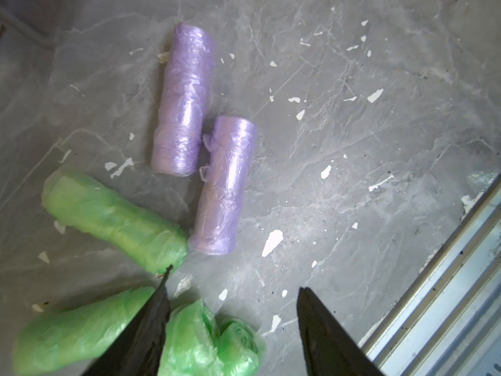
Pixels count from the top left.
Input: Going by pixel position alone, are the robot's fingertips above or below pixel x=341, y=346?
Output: Above.
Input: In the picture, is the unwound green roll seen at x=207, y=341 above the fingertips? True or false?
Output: False.
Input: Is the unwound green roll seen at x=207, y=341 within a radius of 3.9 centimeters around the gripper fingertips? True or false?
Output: False.
